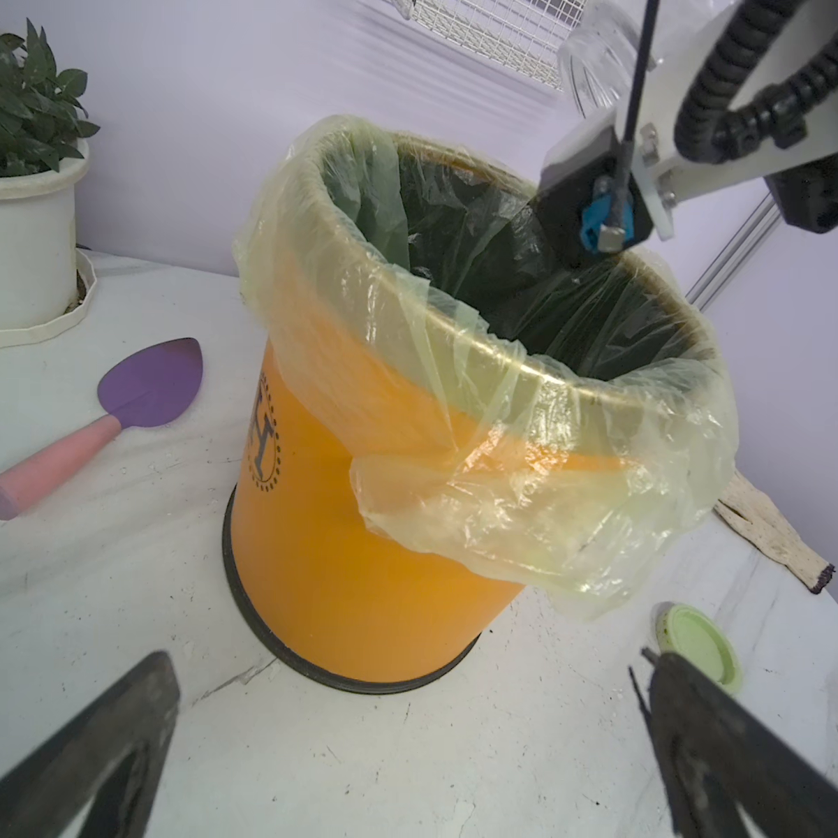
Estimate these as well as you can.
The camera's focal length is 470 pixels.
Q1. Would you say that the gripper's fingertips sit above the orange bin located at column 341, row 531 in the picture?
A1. No.

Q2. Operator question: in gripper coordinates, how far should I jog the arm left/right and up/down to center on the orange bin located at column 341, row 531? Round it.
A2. You'd move 4 cm left and 6 cm down.

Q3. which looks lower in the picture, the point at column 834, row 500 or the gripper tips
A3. In the picture, the gripper tips appear lower than the point at column 834, row 500.

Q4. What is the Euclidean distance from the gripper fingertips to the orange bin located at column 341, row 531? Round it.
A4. That's about 14 cm.

